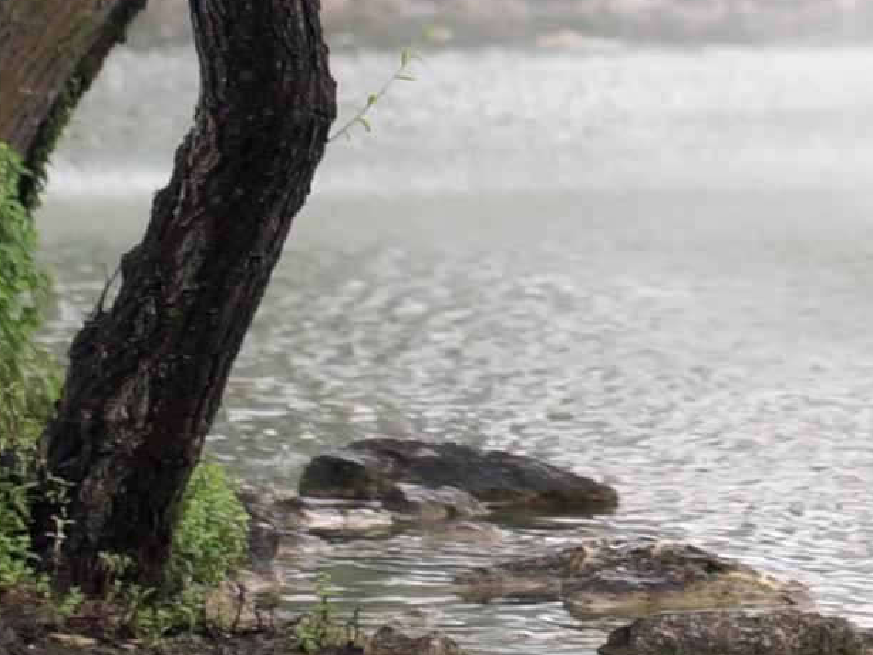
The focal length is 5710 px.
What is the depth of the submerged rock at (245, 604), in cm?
1439.1
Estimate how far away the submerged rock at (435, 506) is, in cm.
1812.5
